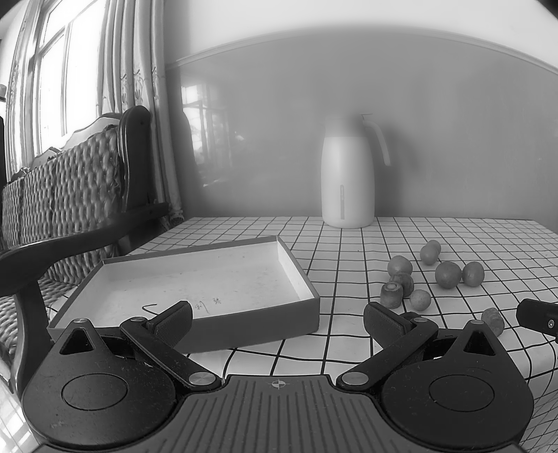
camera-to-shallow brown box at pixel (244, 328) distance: 25.5 centimeters
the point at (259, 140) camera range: 73.3 centimeters
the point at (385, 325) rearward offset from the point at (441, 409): 6.4 centimeters
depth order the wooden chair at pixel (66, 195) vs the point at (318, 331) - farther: The wooden chair at pixel (66, 195)
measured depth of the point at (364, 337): 26.0 centimeters
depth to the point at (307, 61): 61.5 centimeters
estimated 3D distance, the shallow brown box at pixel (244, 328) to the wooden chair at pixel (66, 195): 95.6 centimeters
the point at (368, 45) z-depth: 55.1 centimeters
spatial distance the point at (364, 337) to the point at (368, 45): 73.7 centimeters
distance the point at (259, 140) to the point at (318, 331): 61.3 centimeters
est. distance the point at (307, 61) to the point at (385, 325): 75.0 centimeters
